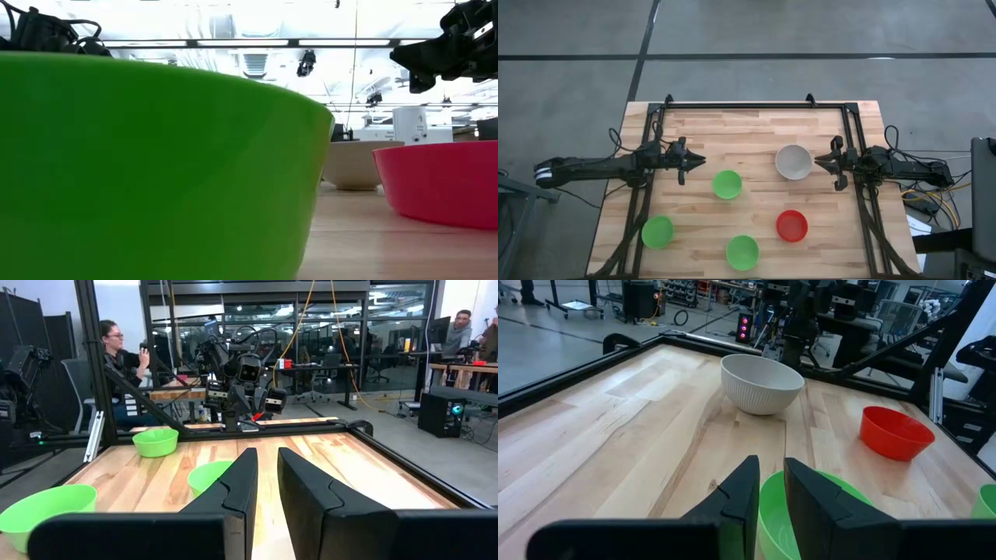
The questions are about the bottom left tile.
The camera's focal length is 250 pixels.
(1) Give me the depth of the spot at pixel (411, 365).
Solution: 14.4 feet
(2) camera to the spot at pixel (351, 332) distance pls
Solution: 14.4 feet
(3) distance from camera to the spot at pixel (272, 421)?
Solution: 2.9 feet
